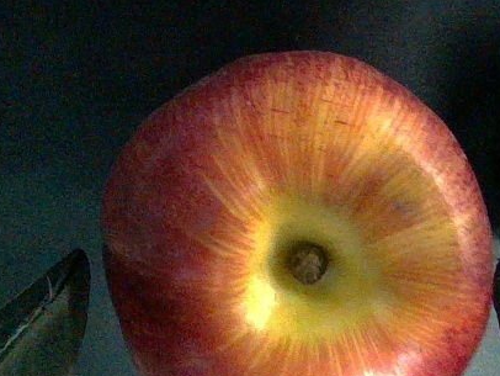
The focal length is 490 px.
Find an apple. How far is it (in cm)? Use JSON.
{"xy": [225, 168], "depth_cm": 7.7}
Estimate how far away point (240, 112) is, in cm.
7.8
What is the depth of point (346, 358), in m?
0.079
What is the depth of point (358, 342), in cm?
8.0
